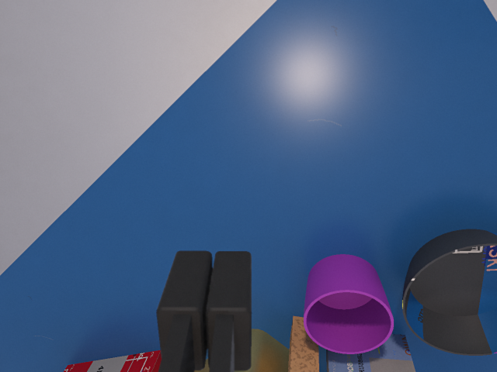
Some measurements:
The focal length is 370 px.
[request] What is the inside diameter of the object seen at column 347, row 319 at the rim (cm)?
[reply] 4.0
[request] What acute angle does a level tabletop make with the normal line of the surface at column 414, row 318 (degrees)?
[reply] 17
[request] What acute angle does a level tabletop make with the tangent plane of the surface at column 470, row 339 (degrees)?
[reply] 73
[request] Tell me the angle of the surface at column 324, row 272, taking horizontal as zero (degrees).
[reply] 86
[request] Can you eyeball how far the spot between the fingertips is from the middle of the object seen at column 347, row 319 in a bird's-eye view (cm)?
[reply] 8.6
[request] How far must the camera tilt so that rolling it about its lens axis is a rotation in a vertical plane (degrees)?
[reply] 62
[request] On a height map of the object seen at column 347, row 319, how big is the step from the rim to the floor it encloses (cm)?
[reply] 2.8
